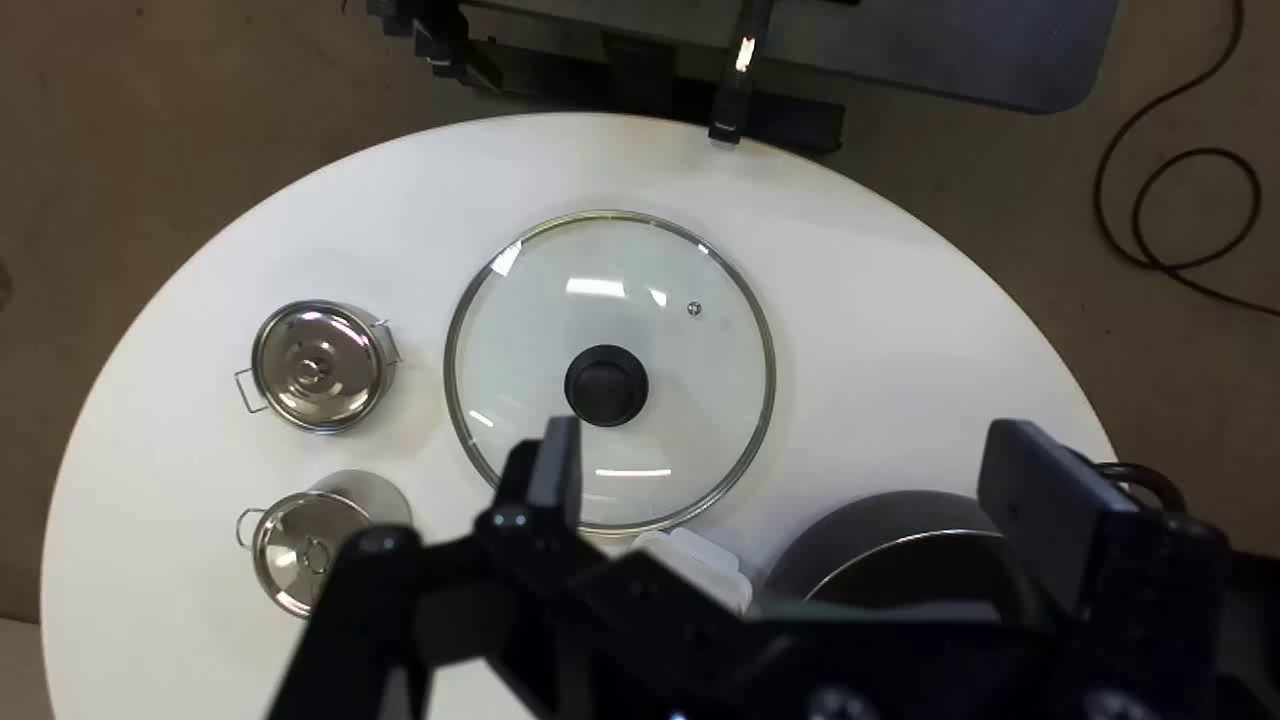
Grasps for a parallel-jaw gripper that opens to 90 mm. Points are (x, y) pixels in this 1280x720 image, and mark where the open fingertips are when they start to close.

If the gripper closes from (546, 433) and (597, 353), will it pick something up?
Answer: No

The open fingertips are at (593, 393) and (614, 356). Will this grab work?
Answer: No

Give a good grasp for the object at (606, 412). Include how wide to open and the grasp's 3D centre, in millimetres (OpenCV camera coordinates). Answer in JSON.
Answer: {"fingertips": [[561, 352], [658, 406]], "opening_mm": 80, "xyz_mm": [-21, 12, 526]}

